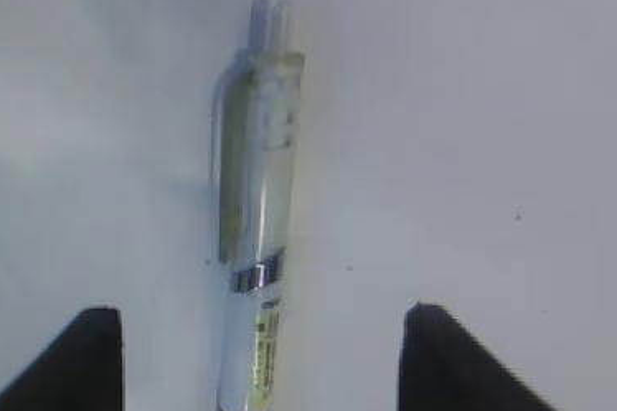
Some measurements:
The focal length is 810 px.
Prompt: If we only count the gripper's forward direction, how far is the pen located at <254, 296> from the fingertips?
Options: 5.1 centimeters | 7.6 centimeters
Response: 5.1 centimeters

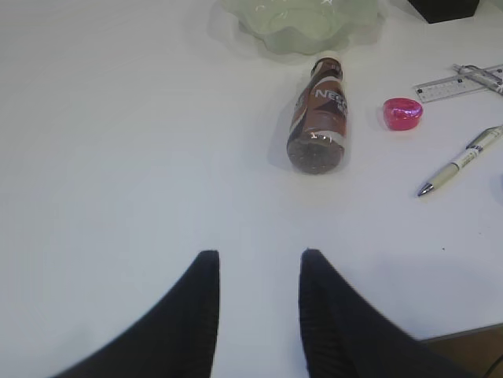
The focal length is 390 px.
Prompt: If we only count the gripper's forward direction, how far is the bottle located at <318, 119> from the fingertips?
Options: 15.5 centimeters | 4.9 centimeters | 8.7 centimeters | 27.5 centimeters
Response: 27.5 centimeters

